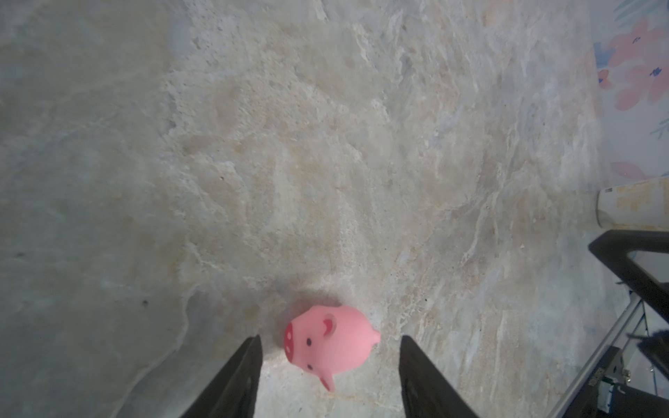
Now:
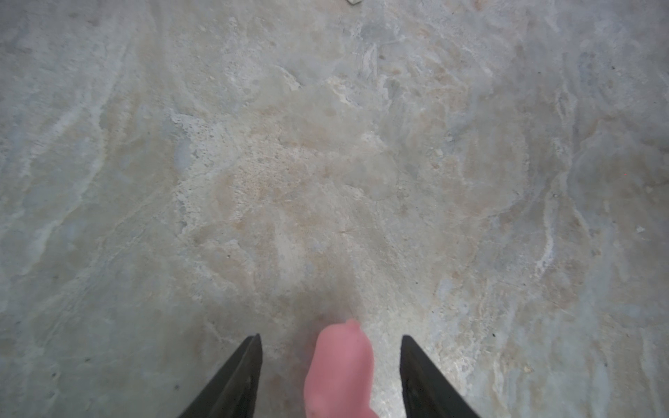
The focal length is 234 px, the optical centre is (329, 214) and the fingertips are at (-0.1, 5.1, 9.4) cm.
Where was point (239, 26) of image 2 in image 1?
out of view
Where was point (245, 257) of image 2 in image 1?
[240, 184]
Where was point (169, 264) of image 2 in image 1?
[148, 167]
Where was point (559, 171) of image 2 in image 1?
[495, 190]
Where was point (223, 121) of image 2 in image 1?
[237, 16]
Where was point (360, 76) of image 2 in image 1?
[383, 38]
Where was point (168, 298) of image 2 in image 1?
[143, 205]
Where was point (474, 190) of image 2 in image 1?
[441, 185]
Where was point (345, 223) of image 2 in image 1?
[341, 180]
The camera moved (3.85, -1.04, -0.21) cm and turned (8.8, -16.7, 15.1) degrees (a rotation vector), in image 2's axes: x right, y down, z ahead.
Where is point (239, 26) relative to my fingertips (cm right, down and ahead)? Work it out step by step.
Same point in image 1: out of view, so can't triangulate
Depth by eye ≈ 17.9 cm
Right of the camera ≈ -6.9 cm
Down from the camera ≈ -13.5 cm
From the fingertips = (right, down, depth) - fingertips = (-6.9, -13.5, 17.9) - (-0.1, 5.1, 9.4) = (-6.8, -18.6, 8.5) cm
Between the fingers? no
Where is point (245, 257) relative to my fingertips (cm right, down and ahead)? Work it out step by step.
Same point in image 1: (240, 184)
Lens distortion: small
Corrected for the turn = (240, 184) rotated by (-8.8, 16.7, -15.1) degrees = (312, 235)
Disparity in x = 312 - 245 = 67 px
Pixels from centre = 312 - 329 = -17 px
Depth = (focal length * move right - pixels from centre * move ahead) / disparity = (234 * 3.85 - (-17) * (-0.21)) / 67 = (900.9 - 3.57) / 67 = 897.33 / 67 = 13.4 cm
Right of the camera ≈ -4.8 cm
Down from the camera ≈ 2.3 cm
From the fingertips = (right, down, depth) - fingertips = (-4.8, 2.3, 13.4) - (-0.1, 5.1, 9.4) = (-4.7, -2.8, 4.0) cm
Between the fingers? no
